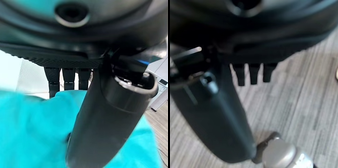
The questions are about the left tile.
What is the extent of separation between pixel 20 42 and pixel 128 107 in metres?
0.071

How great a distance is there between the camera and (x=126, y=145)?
131mm

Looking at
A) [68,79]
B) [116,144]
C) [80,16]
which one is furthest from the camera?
[68,79]

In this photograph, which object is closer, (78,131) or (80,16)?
(80,16)

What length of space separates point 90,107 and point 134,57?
0.041 meters

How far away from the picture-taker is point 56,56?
0.227 feet

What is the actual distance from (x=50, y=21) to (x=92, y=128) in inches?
2.78

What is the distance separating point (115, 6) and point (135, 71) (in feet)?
0.118

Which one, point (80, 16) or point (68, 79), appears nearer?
point (80, 16)

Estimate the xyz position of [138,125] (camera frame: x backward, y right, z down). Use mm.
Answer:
(-142, 73, 55)

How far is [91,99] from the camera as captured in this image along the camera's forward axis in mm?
74

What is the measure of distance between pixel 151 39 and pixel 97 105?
0.159 ft

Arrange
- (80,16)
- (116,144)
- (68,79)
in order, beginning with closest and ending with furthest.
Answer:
(80,16) < (116,144) < (68,79)

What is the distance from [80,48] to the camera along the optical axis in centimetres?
6.2

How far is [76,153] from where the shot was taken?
0.088m

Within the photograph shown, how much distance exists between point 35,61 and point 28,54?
0.044 ft

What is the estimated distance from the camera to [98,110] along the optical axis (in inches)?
2.86

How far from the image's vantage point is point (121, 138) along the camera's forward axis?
0.073 m

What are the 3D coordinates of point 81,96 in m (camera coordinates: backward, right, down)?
(-0.126, -0.003, 0.015)

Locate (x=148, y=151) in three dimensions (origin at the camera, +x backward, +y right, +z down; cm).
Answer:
(-12.7, 7.8, 8.2)

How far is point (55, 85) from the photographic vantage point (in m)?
0.135

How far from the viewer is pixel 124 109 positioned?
6.4 centimetres
